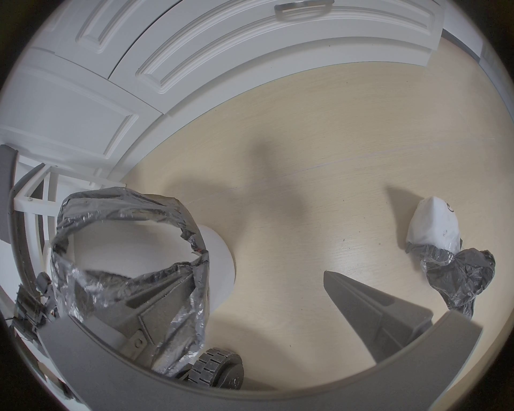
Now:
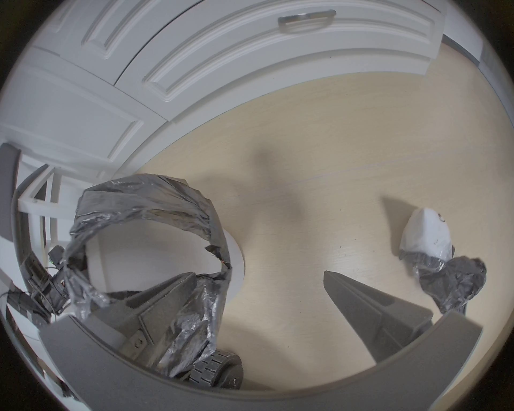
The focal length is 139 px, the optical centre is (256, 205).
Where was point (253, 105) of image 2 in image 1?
[250, 95]
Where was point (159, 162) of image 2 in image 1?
[156, 157]
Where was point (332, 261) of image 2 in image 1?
[335, 255]
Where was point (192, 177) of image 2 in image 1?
[188, 170]
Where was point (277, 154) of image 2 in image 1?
[276, 143]
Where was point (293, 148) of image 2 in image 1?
[292, 137]
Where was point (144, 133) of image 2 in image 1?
[140, 127]
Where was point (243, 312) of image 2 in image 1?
[242, 310]
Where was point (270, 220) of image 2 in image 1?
[269, 212]
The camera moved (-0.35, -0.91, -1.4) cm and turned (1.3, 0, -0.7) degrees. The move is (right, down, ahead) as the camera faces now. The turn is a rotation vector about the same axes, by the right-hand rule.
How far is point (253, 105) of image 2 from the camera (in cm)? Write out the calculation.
Same point in image 1: (250, 95)
Lens distortion: too large to triangulate
Estimated depth ≈ 31.6 cm
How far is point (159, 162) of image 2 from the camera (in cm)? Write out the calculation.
Same point in image 1: (156, 157)
Lens distortion: too large to triangulate
Estimated depth ≈ 44.2 cm
